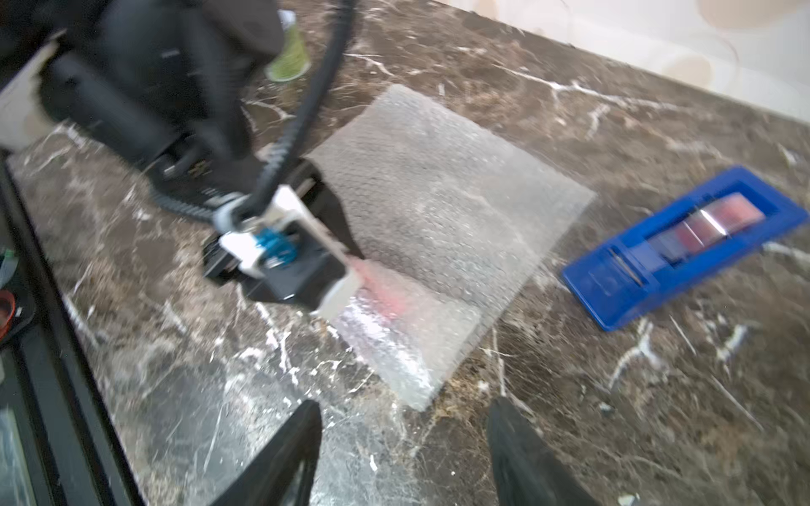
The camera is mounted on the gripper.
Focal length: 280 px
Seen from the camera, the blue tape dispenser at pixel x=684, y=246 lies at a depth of 21 cm.
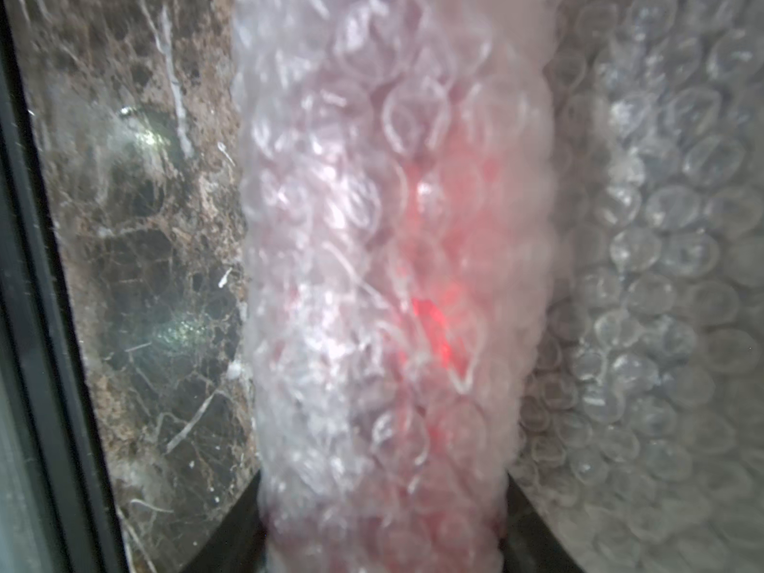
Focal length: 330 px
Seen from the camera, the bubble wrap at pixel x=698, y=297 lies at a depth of 8 cm.
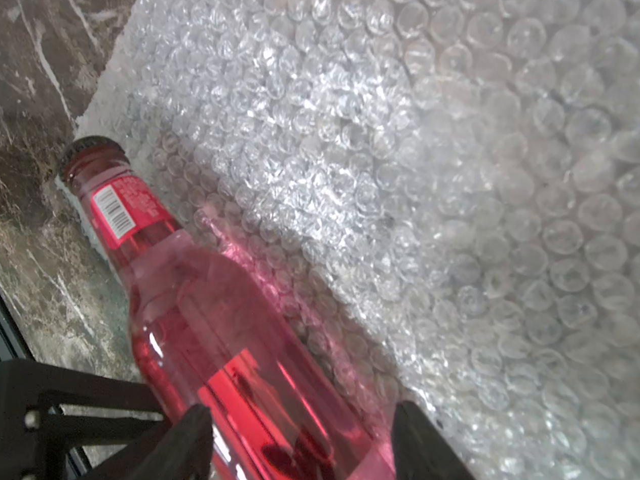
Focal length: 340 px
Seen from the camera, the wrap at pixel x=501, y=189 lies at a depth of 11 cm.
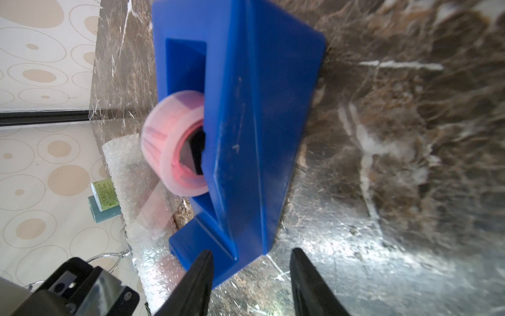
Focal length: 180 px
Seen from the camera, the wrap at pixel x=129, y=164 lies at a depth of 26 cm.
